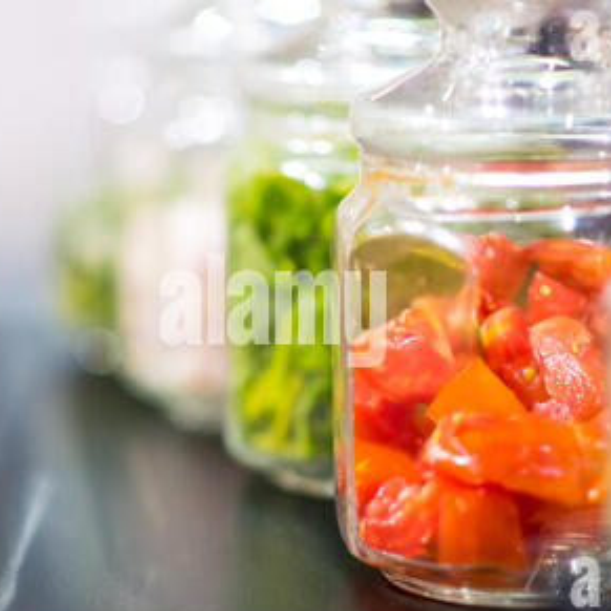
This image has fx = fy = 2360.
Need the chopped tomato near [511, 456]'s length. (in centimetres) Answer in JSON. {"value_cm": 4.0}
How wide is the chopped tomato near [511, 456] where the fingers would close on it in centimetres? Answer in JSON. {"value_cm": 1.8}
From the camera, how far is the chopped tomato near [511, 456] in centimetres? Answer in JSON. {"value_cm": 60.1}
